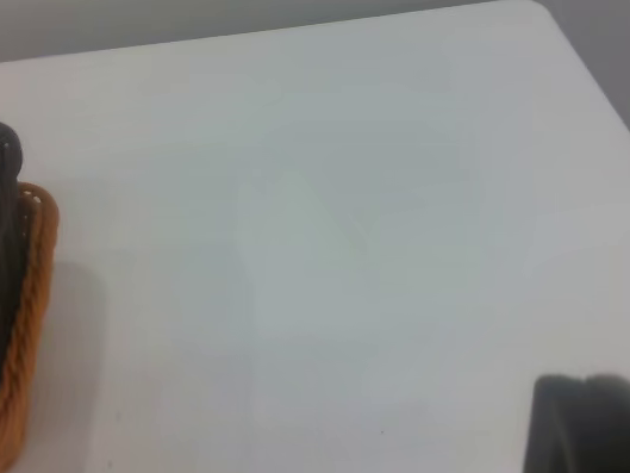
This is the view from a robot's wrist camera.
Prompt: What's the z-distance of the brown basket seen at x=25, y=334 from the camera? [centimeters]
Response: About 38.0 cm

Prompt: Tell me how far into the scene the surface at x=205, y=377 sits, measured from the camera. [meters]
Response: About 0.459 m

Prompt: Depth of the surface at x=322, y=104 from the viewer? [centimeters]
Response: About 62.8 cm

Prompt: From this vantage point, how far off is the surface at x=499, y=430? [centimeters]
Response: About 43.1 cm

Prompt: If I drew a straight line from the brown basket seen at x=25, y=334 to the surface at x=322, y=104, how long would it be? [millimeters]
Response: About 338 mm

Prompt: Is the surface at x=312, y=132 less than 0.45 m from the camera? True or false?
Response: False

